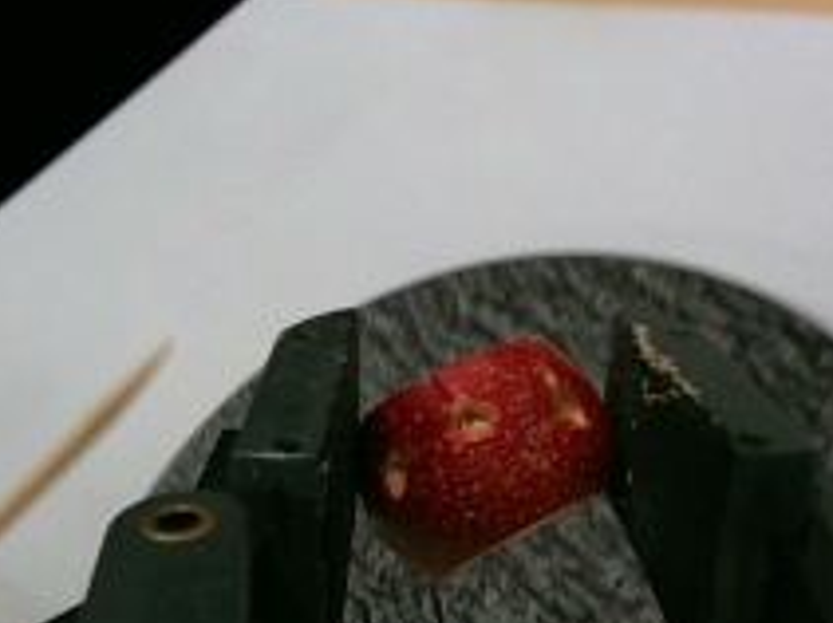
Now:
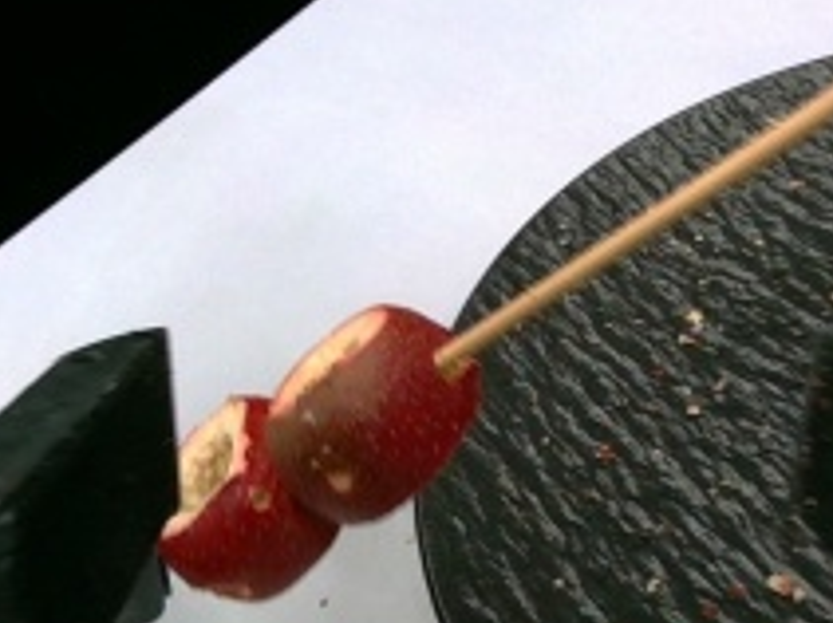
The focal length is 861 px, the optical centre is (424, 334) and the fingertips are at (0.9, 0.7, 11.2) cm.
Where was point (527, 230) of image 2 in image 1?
[217, 415]
